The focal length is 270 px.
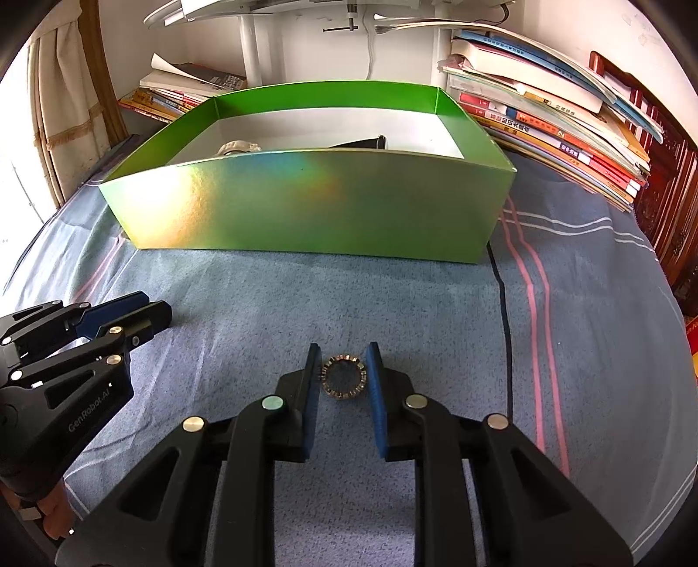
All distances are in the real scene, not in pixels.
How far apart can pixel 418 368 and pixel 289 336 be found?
0.227 ft

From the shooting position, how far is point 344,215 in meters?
0.144

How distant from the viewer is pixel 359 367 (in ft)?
0.409

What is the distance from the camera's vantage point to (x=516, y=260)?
0.163 meters

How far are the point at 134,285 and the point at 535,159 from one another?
441 millimetres

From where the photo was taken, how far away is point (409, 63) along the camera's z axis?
375mm

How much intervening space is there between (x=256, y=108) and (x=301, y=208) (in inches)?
8.84

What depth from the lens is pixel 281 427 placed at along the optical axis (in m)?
0.070

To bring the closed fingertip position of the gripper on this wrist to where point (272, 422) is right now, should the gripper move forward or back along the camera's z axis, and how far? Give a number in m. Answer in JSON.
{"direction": "back", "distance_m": 0.059}

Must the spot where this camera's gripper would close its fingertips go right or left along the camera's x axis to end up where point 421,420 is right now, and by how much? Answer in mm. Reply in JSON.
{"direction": "right", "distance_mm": 21}

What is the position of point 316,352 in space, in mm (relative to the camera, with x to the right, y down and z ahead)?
(-13, 30, 115)

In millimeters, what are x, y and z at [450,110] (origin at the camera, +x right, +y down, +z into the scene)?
(98, -161, 199)

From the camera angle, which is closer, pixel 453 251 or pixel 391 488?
pixel 391 488

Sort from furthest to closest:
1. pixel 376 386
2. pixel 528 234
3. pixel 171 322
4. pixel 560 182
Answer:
1. pixel 560 182
2. pixel 528 234
3. pixel 171 322
4. pixel 376 386

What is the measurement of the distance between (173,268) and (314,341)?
4.87 inches

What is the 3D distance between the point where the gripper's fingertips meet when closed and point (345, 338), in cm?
1.1

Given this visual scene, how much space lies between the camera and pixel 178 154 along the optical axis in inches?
8.52

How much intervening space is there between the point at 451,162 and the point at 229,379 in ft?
0.504

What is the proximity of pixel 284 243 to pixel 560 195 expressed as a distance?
0.934ft

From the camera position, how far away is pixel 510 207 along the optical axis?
20.4 centimetres

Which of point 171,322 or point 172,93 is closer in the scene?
point 171,322

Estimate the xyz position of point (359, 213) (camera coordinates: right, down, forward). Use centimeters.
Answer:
(0.8, -3.8, 14.2)

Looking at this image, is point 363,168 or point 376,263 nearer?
point 363,168

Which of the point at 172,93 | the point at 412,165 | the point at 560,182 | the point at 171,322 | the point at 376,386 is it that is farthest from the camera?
the point at 172,93

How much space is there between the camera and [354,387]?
0.397 ft

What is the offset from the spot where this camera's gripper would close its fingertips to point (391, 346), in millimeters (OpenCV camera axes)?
(23, -4, 5)

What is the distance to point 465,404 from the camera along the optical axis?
0.368 feet
